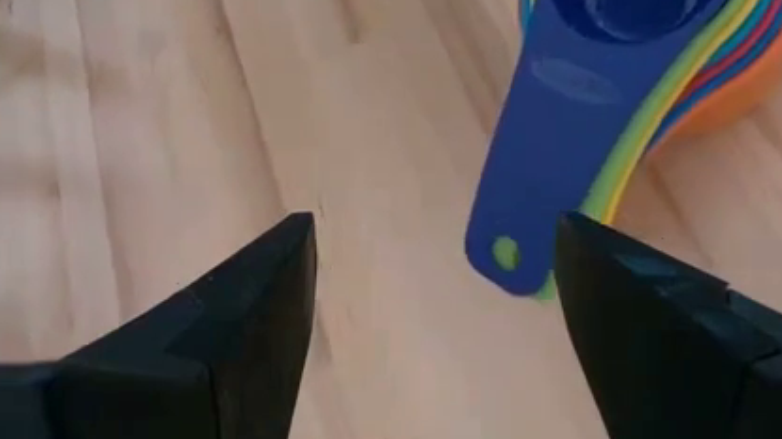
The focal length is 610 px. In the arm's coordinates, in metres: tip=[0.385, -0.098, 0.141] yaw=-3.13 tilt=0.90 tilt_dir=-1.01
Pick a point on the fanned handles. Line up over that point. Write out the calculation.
Fanned handles: pixel (543, 195)
Spot straight below the gripper: (631, 299)
Error right in the image ≈ -0.006 m
Error up in the image ≈ 0.024 m
Image right, in the arm's axes = (cos(yaw), sin(yaw)) = (cos(-3.13), sin(-3.13)) = (-1.000, -0.012)
Image up, in the arm's axes = (-sin(yaw), cos(yaw)) = (0.012, -1.000)
Move = error right × image right + error up × image up = -0.006 × (-1.000, -0.012) + 0.024 × (0.012, -1.000) = (0.006, -0.024) m
Goal = tip + move = (0.385, -0.098) + (0.006, -0.024) = (0.391, -0.122) m
Length of the move = √(0.006² + (-0.024)²) = 0.025 m
Lined up before moving (within 0.02 m)? 0.025 ≥ 0.02, so no
